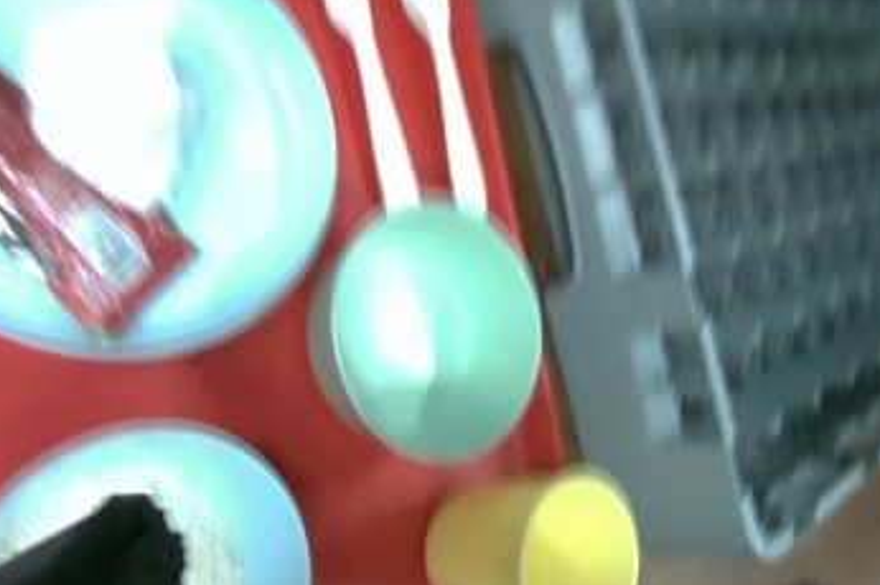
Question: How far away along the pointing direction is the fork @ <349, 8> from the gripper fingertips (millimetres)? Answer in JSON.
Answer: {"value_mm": 358}

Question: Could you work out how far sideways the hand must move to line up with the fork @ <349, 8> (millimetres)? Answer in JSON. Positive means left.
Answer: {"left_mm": 103}

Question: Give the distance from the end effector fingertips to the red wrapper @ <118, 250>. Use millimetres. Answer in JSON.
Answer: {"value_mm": 283}

